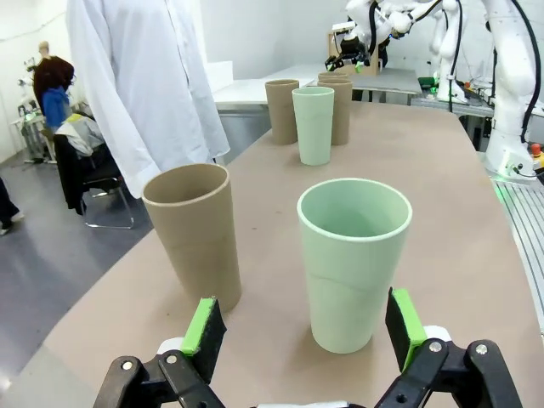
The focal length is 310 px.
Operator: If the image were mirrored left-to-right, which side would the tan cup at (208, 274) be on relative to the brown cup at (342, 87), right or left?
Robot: right
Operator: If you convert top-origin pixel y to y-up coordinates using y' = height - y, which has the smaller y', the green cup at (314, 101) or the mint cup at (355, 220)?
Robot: the mint cup
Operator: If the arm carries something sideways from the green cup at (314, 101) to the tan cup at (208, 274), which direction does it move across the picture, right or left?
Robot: left
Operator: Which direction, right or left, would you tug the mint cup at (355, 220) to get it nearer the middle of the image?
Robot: left
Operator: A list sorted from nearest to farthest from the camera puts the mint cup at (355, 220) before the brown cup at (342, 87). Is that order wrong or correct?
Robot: correct
